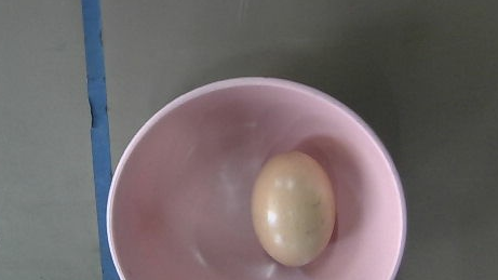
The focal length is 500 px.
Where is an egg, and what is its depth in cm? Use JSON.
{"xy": [293, 197], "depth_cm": 24.5}
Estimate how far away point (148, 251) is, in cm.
25.1
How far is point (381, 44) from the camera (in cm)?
26.3
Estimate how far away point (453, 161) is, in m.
0.272
